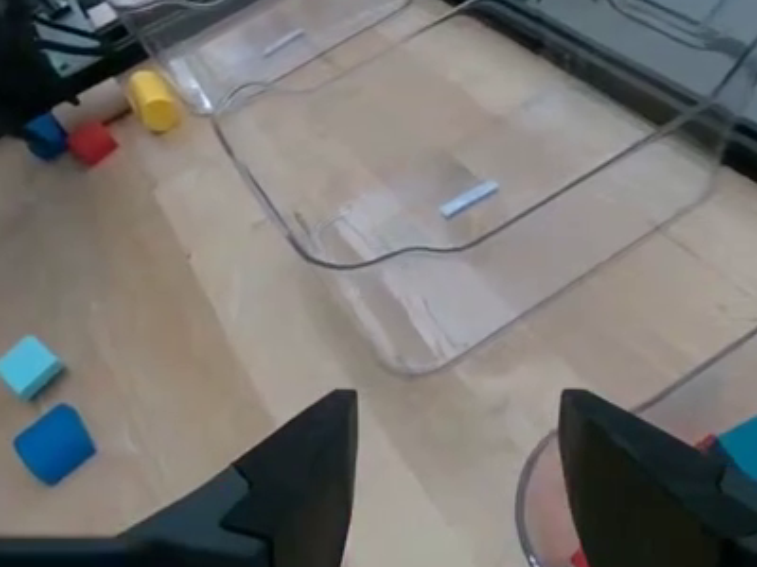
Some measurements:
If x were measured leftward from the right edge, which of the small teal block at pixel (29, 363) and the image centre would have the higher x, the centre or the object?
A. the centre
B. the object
B.
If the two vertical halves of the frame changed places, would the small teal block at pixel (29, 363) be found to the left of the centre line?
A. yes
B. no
B.
